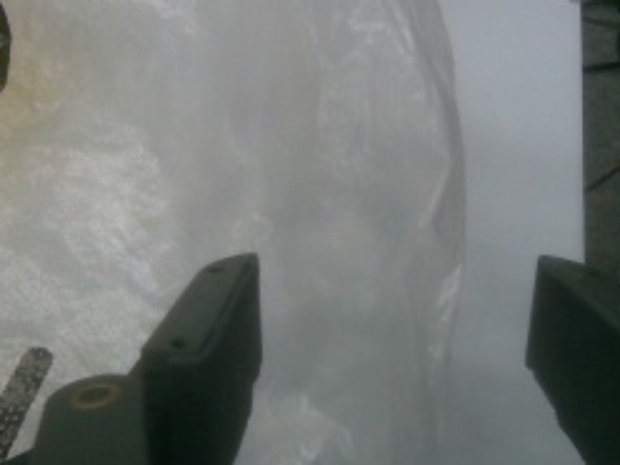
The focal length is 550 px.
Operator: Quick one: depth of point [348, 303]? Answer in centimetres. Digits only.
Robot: 14.3
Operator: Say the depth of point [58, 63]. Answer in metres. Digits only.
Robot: 0.178
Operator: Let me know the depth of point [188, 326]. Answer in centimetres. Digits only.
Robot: 7.7
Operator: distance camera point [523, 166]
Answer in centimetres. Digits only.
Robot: 16.1
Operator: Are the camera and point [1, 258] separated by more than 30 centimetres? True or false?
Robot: False.
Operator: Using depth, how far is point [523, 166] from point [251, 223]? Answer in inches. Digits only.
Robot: 3.3
